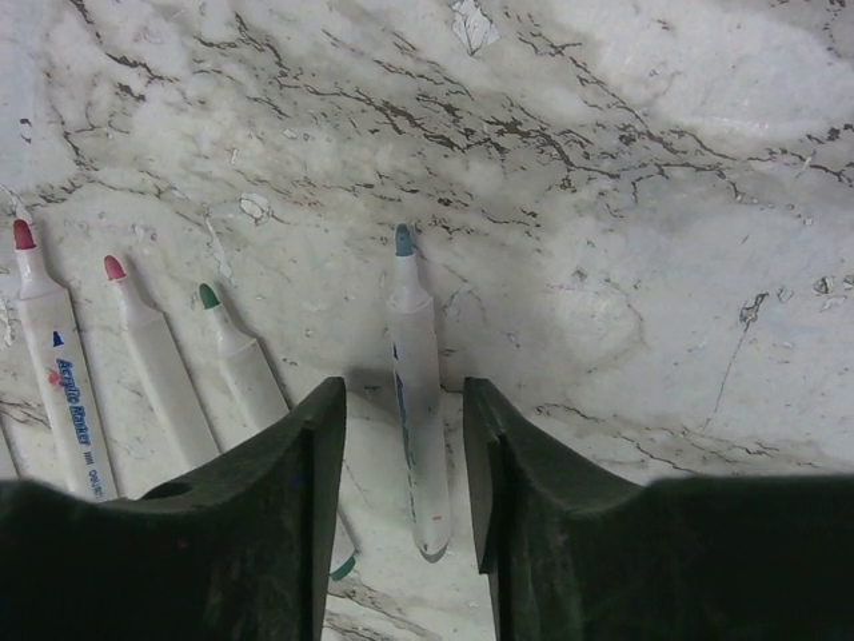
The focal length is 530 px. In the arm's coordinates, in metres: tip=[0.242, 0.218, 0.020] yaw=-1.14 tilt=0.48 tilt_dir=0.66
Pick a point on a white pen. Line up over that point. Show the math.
White pen: pixel (410, 303)
Spot straight below the gripper: (406, 384)
Offset right in the image ≈ 0.001 m
Offset up in the image ≈ 0.024 m
Image right, in the arm's axes = (cos(yaw), sin(yaw)) = (cos(-1.14), sin(-1.14)) = (0.418, -0.909)
Image up, in the arm's axes = (-sin(yaw), cos(yaw)) = (0.909, 0.418)
Move = offset right * image right + offset up * image up = 0.001 * (0.418, -0.909) + 0.024 * (0.909, 0.418) = (0.022, 0.009) m
Target = tip + move = (0.242, 0.218) + (0.022, 0.009) = (0.264, 0.227) m
Distance to move = sqrt(0.022^2 + 0.009^2) = 0.024 m
Lined up before the move (within 0.02 m)? 0.024 >= 0.02, so no
